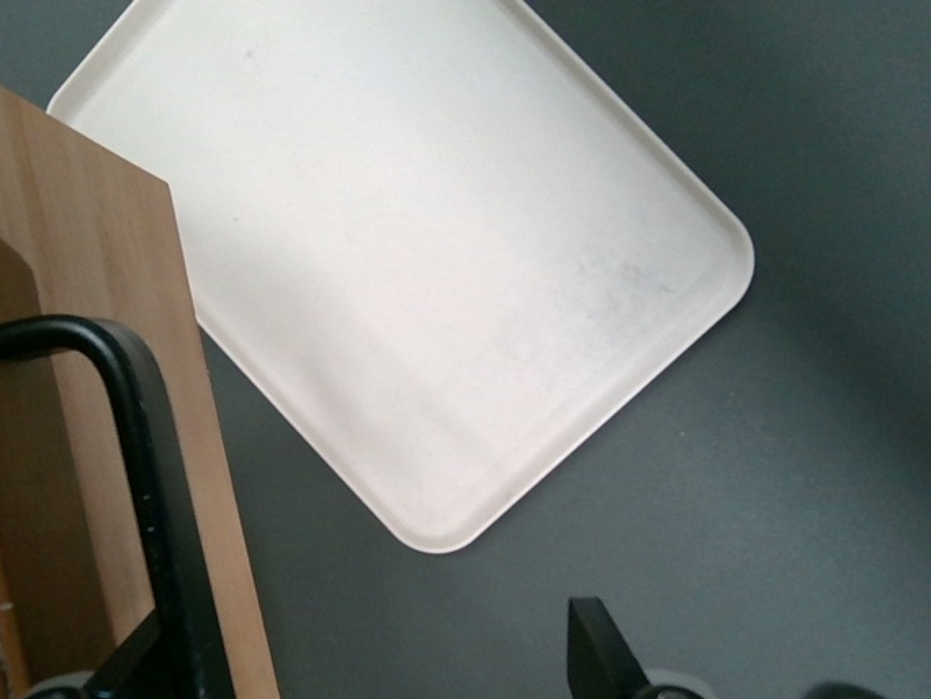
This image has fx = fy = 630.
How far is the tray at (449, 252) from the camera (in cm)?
37.9
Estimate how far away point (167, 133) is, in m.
0.40
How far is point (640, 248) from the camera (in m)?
0.37
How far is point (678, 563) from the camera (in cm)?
38.1
